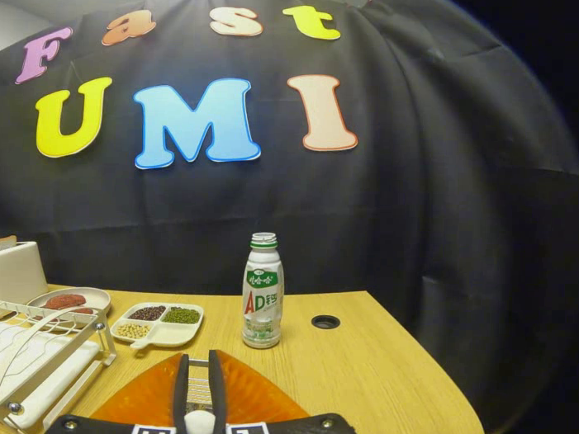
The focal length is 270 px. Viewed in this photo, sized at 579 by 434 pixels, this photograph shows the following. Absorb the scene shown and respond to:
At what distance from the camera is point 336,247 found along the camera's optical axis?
743mm

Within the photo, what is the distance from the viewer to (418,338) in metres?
0.653

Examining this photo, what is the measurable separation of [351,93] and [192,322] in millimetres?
816

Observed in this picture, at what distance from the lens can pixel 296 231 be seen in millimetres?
728

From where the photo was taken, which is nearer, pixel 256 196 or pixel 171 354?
pixel 171 354

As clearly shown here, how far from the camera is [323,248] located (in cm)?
73.9

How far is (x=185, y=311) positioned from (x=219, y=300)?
0.372 feet

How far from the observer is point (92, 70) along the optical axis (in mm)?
597

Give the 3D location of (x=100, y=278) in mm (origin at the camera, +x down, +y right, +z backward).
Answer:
(196, -530, -614)

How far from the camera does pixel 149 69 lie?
64.3cm

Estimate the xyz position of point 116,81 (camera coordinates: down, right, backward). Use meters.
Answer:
(-0.519, -0.481, -0.620)

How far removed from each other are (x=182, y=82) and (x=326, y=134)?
445 mm

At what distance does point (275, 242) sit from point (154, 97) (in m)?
0.627

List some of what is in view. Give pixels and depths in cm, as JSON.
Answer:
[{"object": "drink bottle", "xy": [261, 291], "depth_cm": 36.3}, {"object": "light wooden table", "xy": [376, 386], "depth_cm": 27.4}, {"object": "white toaster", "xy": [2, 271], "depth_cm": 30.4}]

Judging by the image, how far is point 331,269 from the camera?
74.3cm

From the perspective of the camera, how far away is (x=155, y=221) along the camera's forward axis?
2.160 feet

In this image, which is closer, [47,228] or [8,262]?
[8,262]
